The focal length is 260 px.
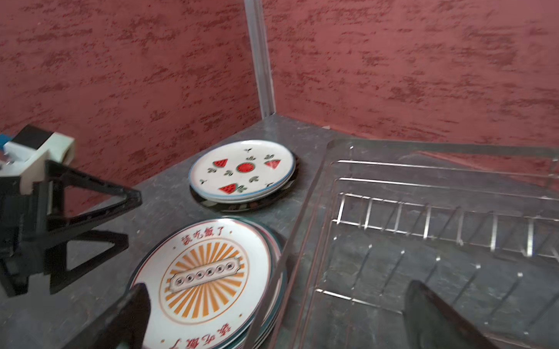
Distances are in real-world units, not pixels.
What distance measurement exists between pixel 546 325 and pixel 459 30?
1.291 feet

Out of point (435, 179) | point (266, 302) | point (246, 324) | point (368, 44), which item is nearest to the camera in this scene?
point (266, 302)

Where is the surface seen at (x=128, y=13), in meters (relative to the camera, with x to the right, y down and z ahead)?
(-0.320, -0.319, 0.512)

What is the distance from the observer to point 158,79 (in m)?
0.600

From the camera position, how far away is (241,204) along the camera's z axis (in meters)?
0.452

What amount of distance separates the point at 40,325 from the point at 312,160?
498 mm

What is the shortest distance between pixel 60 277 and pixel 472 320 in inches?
16.93

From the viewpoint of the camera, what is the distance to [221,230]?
0.400 metres

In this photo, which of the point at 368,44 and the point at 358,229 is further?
the point at 368,44

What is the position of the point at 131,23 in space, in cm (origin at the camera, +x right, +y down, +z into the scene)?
(-31.8, -30.4, 52.4)

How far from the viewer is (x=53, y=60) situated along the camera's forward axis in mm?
458

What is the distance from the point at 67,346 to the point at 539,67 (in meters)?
0.571

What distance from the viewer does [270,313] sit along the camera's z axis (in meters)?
0.287

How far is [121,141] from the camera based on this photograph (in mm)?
588

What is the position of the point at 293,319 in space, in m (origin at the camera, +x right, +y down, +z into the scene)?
(0.016, 0.155, 0.316)

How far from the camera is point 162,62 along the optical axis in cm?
59.3

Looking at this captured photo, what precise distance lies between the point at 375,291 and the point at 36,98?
639 millimetres

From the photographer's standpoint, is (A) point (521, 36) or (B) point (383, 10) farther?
(B) point (383, 10)

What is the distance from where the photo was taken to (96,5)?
0.473m

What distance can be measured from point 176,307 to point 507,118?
0.569 metres

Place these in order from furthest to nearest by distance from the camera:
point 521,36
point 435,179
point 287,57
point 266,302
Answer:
1. point 287,57
2. point 435,179
3. point 521,36
4. point 266,302

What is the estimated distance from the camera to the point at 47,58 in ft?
1.480
